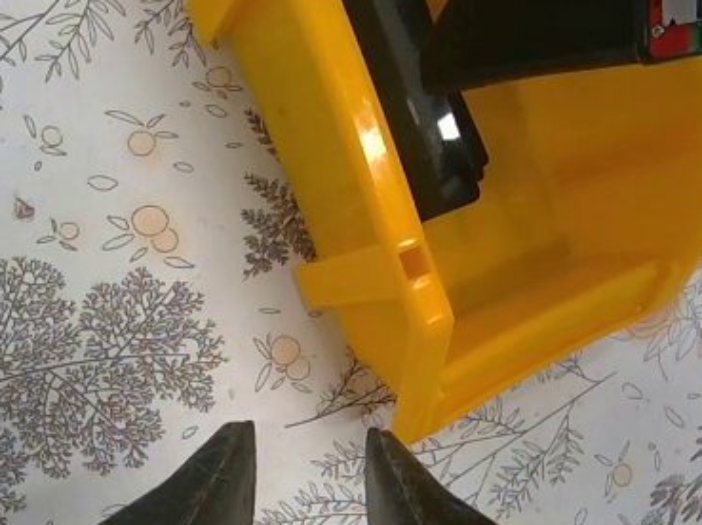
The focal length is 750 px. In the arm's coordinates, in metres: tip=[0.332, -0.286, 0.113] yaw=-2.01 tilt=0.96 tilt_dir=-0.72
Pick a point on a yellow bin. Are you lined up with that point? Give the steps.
Yellow bin: at (621, 170)
Going straight down, the gripper lands at: (202, 419)
Offset right in the image ≈ 0.135 m
Offset up in the image ≈ 0.084 m
Image right, in the arm's axes = (cos(yaw), sin(yaw)) = (cos(-2.01), sin(-2.01)) = (-0.425, -0.905)
Image up, in the arm's axes = (-sin(yaw), cos(yaw)) = (0.905, -0.425)
Move = offset right × image right + offset up × image up = 0.135 × (-0.425, -0.905) + 0.084 × (0.905, -0.425) = (0.019, -0.158) m
Target = tip + move = (0.332, -0.286) + (0.019, -0.158) = (0.351, -0.444) m
Distance to move = √(0.019² + (-0.158)²) = 0.159 m
Lined up (within 0.02 m)? 0.159 ≥ 0.02, so no
